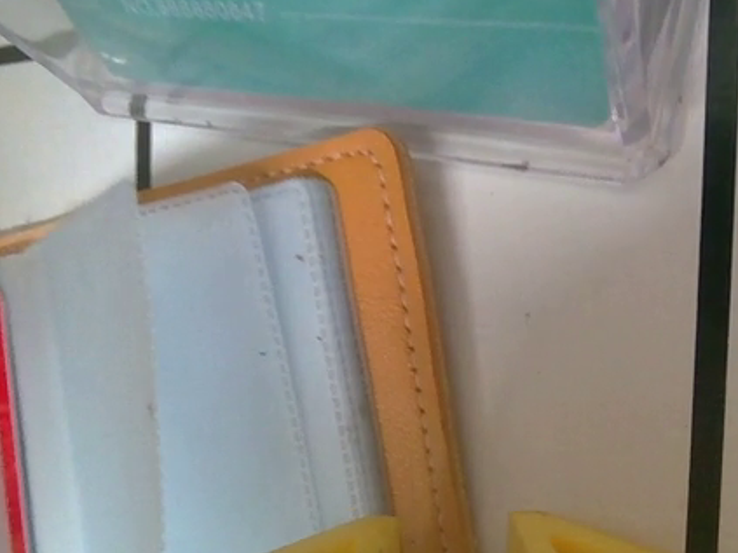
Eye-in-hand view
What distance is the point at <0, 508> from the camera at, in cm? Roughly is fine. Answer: about 14 centimetres
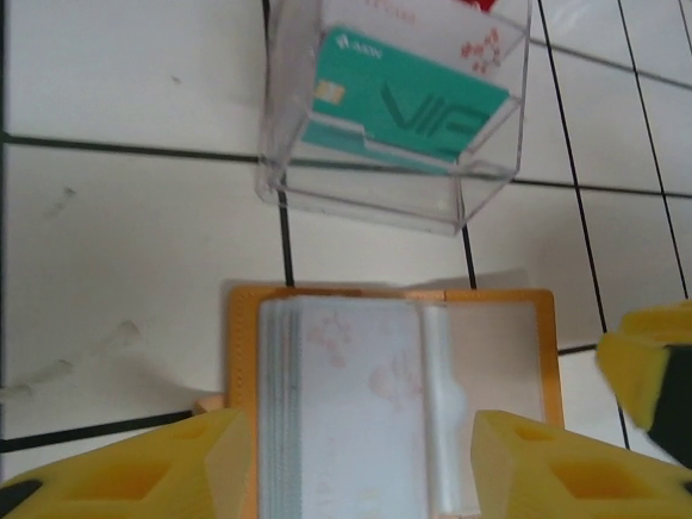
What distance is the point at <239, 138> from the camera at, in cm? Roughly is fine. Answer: about 20 centimetres
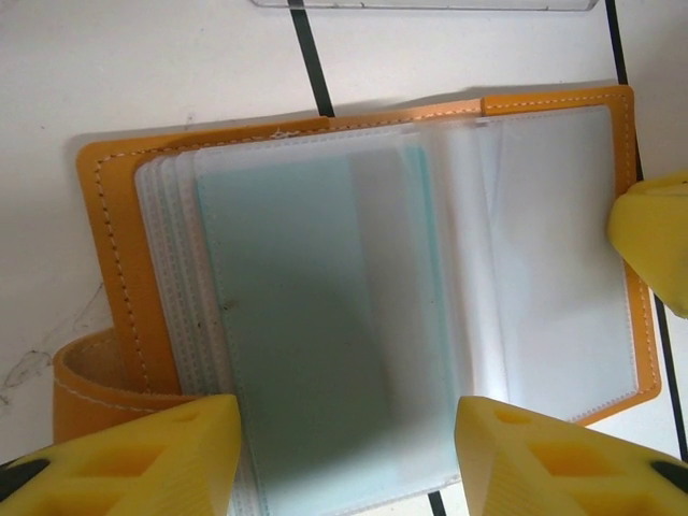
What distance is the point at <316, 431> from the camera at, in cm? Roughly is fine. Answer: about 10 centimetres
